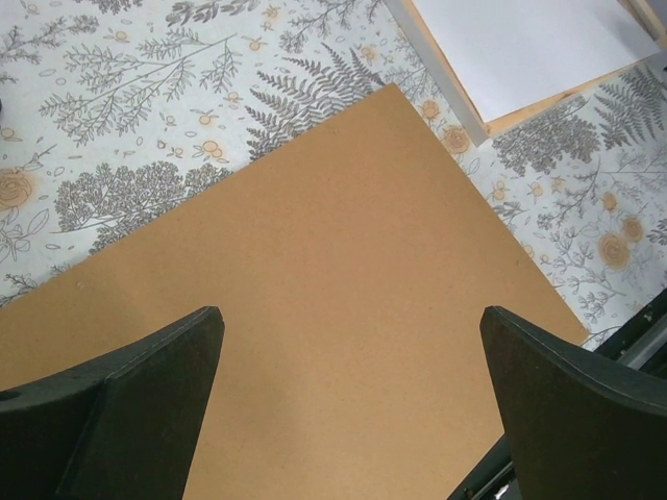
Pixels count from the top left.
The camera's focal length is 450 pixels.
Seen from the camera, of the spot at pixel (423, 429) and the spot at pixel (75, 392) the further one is the spot at pixel (423, 429).
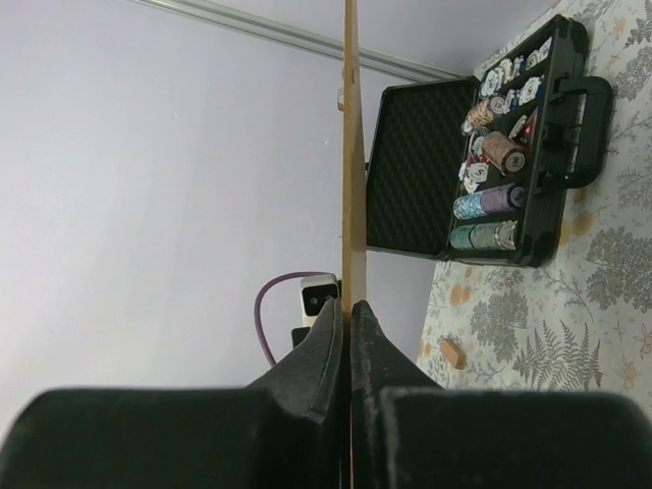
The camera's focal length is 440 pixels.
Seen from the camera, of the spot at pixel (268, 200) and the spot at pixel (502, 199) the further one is the spot at pixel (268, 200).
